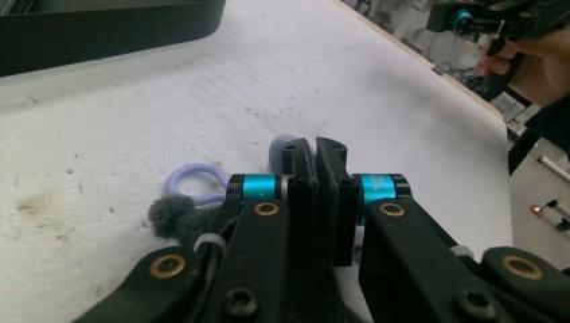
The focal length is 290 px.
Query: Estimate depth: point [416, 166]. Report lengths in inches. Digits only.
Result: 9.4
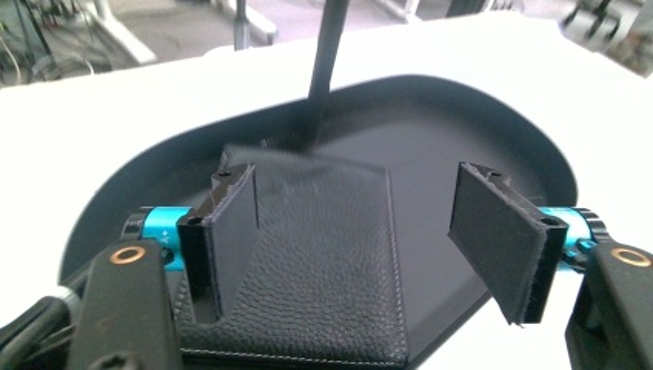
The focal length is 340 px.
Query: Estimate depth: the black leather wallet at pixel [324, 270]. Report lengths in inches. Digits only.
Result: 6.1
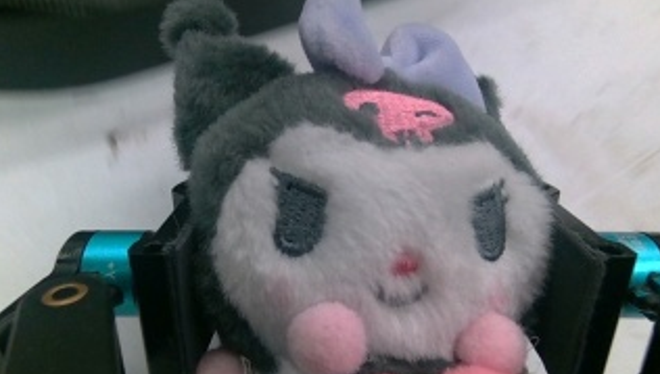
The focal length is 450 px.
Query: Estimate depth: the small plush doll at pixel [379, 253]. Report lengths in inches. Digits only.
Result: 2.7
